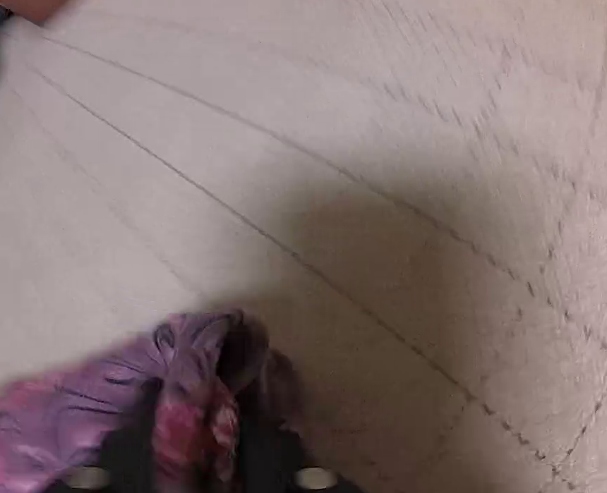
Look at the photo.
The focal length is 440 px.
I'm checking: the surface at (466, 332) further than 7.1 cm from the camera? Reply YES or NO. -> YES
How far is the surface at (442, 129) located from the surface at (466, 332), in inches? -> Looks like 2.5 in.
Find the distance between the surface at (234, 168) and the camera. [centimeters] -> It's 17.3 cm away.
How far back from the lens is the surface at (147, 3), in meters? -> 0.259 m.
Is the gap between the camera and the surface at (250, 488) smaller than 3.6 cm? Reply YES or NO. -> NO
